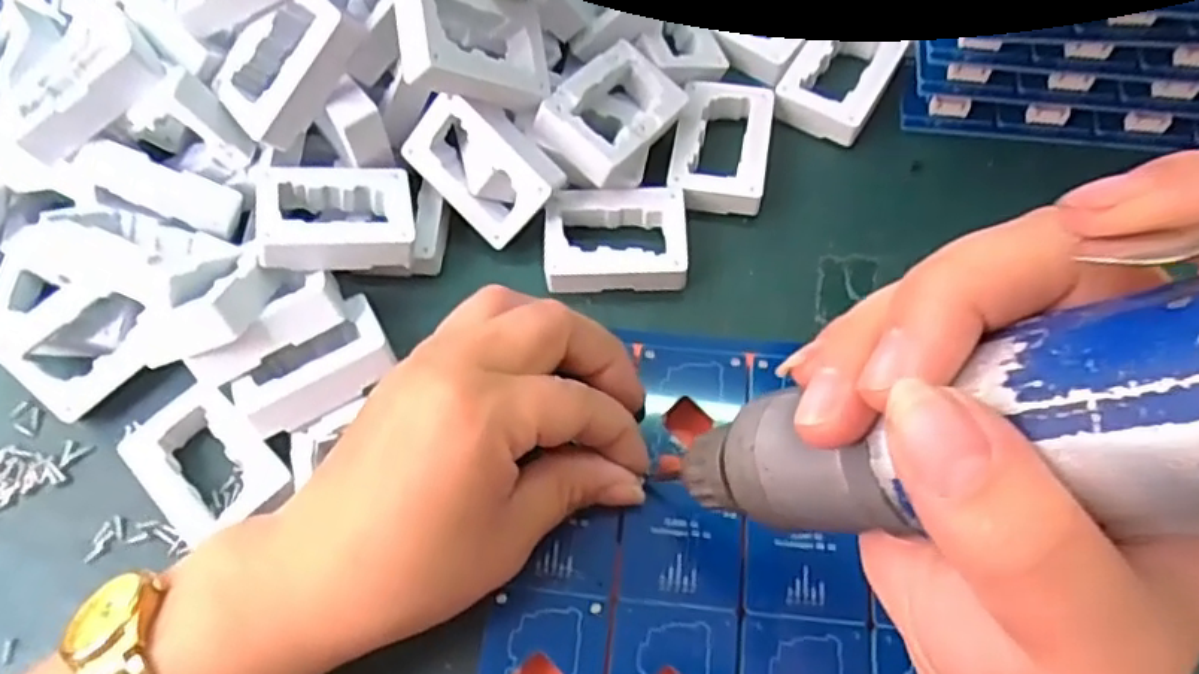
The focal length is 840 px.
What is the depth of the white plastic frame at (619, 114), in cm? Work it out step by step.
Opposite edges: (662, 72), (568, 178)
Actual size ≈ 5.7 cm
Size in the image = √((662 − 568)² + (178 − 72)²) = 142 px
Distance = focal length × actual size ÷ size in the image = 840 × 5.7 ÷ 142 = 33.7 cm
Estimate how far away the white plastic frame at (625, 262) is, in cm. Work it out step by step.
Opposite edges: (544, 240), (687, 240)
Actual size ≈ 5.7 cm
Size in the image = 687 − 544 = 143 px
Distance = focal length × actual size ÷ size in the image = 840 × 5.7 ÷ 143 = 33.5 cm
